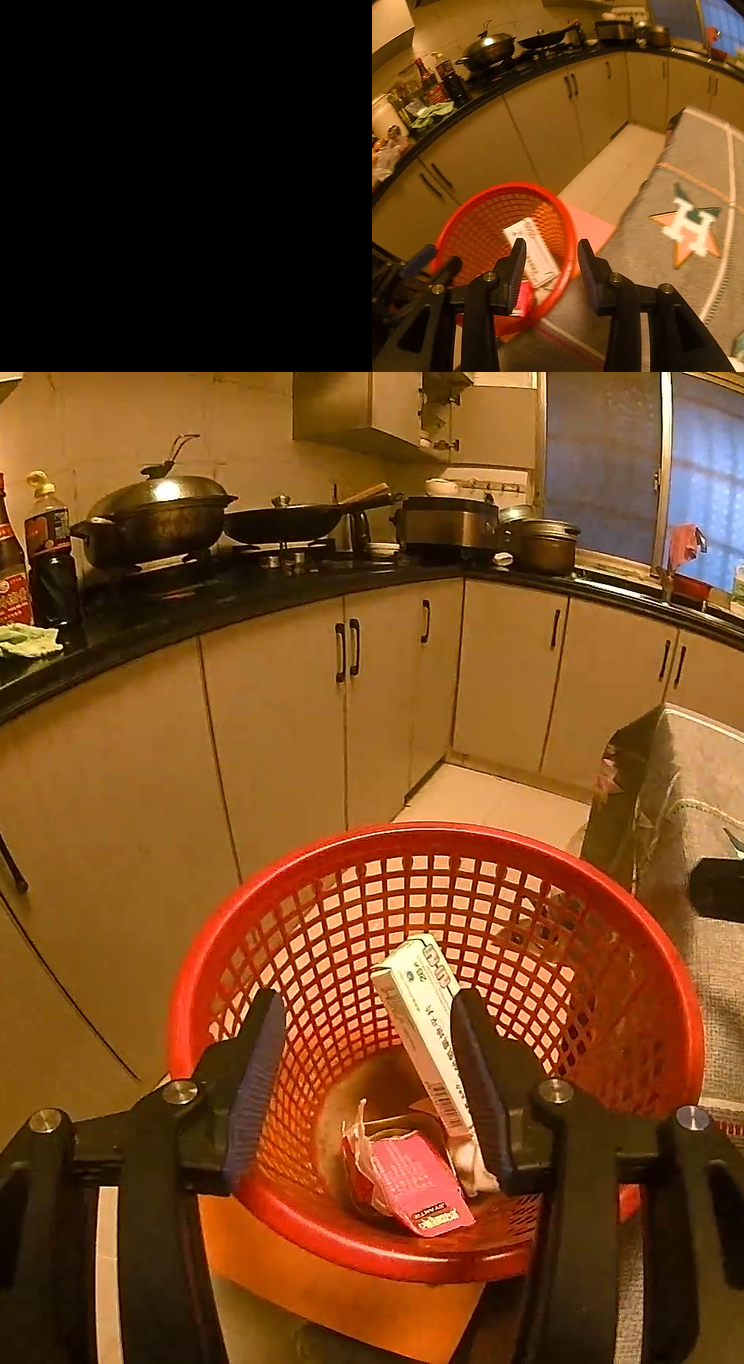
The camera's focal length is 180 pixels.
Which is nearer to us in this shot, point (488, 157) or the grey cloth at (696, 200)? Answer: grey cloth at (696, 200)
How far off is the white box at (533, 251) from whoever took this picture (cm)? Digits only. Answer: 26.6
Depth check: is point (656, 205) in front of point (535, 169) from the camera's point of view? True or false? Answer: True
